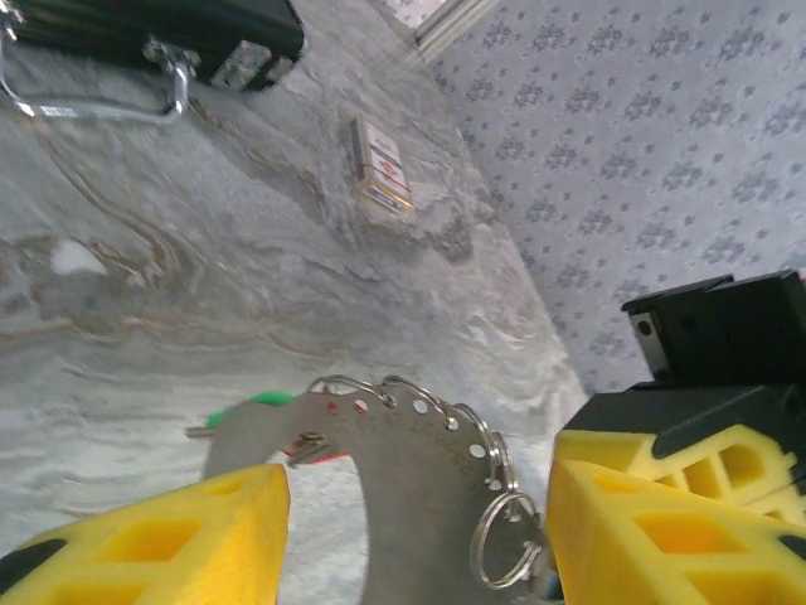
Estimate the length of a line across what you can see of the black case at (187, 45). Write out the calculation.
True size: about 15.7 cm
Edges: (44, 45), (305, 45)
Size in the image = 305 - 44 = 261 px
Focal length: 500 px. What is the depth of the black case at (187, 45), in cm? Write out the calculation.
Depth = focal length * true size / size in the image = 500 * 15.7 / 261 = 30.1 cm
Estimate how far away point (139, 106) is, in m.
0.29
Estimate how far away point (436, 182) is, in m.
0.59
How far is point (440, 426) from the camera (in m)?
0.13
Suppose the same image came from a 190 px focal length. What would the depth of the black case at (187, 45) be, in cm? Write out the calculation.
Depth = focal length * true size / size in the image = 190 * 15.7 / 261 = 11.4 cm
